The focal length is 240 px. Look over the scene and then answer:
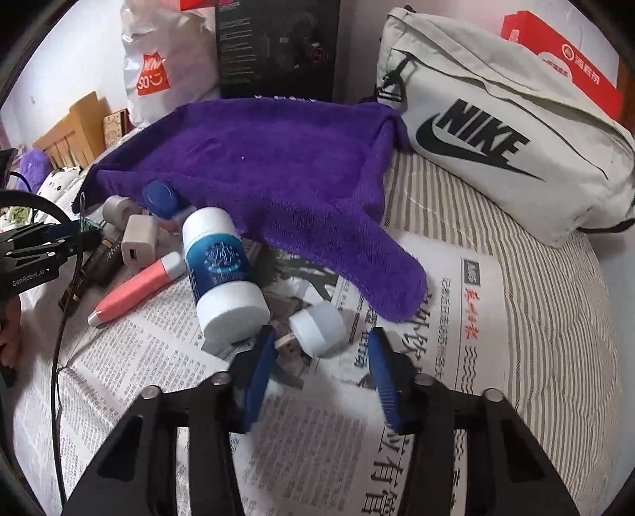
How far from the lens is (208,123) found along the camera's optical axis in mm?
287

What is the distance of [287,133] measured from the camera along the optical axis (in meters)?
0.258

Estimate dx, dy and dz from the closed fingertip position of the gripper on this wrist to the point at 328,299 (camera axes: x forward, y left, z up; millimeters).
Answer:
(10, -2, 20)

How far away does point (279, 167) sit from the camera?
0.210 meters

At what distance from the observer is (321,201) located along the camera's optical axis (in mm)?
131

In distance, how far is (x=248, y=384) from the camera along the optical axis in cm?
7.4

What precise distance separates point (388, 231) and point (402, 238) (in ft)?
0.038

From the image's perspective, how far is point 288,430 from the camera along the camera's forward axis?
0.096m

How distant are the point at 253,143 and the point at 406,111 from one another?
6.96 inches

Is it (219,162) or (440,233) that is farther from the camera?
(219,162)

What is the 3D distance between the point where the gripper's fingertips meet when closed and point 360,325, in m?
0.020

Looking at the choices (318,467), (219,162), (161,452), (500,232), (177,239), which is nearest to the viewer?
(161,452)

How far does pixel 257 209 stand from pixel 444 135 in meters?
0.204

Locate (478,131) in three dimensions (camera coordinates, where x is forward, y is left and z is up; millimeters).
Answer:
(171, -148, 133)

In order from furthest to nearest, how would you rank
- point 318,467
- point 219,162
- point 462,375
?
point 219,162
point 462,375
point 318,467

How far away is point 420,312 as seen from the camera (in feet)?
0.438

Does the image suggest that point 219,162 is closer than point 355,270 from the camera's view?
No

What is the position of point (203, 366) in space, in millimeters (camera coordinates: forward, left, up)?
(112, 64, -50)

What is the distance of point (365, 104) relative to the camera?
0.250 m

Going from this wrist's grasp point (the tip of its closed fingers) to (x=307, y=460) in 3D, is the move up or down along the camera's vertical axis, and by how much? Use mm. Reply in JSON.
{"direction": "down", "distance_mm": 49}

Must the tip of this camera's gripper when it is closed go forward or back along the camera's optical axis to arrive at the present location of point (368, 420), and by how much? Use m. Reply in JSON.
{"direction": "back", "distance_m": 0.029}

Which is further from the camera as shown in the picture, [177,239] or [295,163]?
[295,163]

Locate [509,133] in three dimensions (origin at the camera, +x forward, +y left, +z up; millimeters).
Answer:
(148, -170, 126)

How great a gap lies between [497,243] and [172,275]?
0.260 meters

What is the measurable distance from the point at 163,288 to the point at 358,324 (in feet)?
0.417

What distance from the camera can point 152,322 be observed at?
0.123m

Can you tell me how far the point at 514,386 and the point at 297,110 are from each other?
0.355 meters
